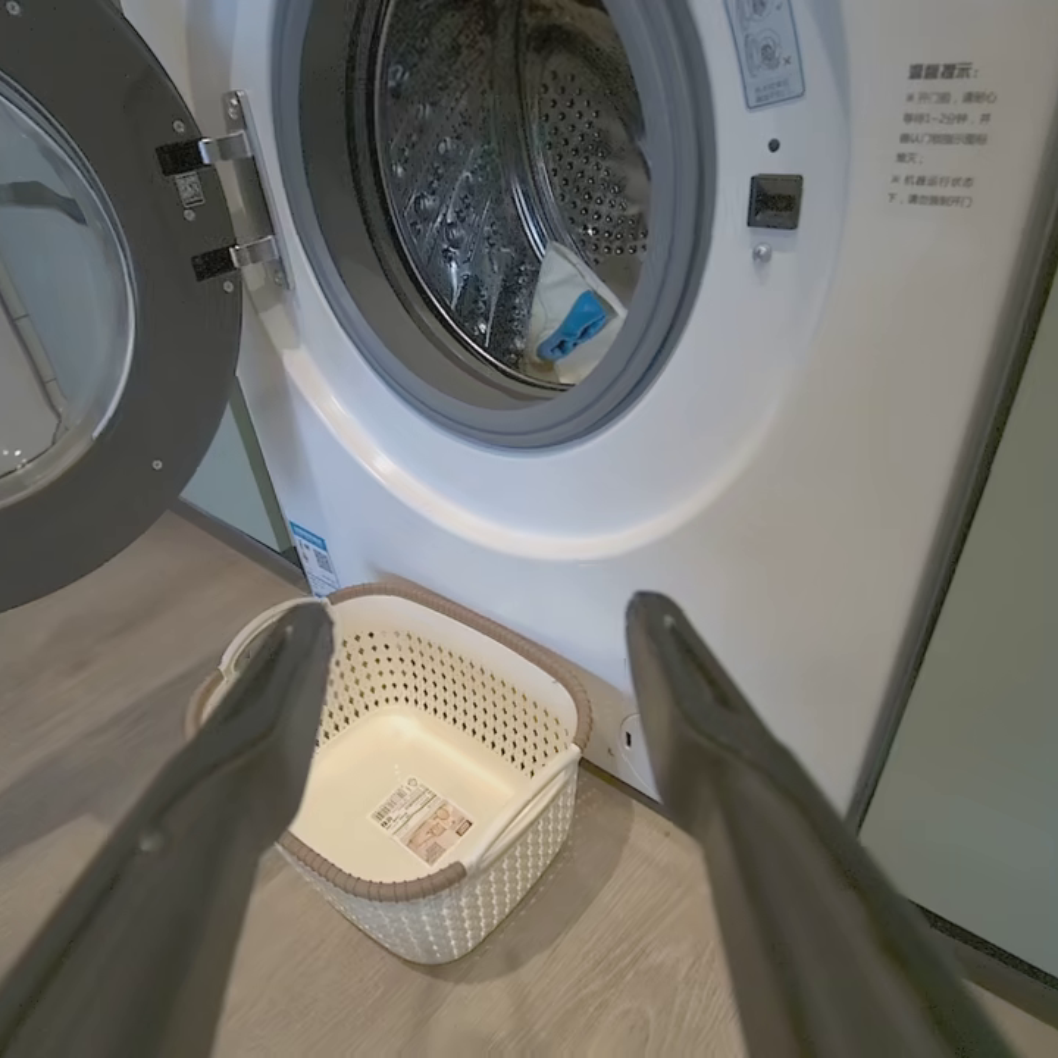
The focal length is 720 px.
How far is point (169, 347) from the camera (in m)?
0.512
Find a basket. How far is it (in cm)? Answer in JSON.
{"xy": [456, 920], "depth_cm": 43.3}
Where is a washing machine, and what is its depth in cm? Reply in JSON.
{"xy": [720, 484], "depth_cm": 37.2}
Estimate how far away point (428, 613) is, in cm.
62.4
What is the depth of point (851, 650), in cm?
36.7
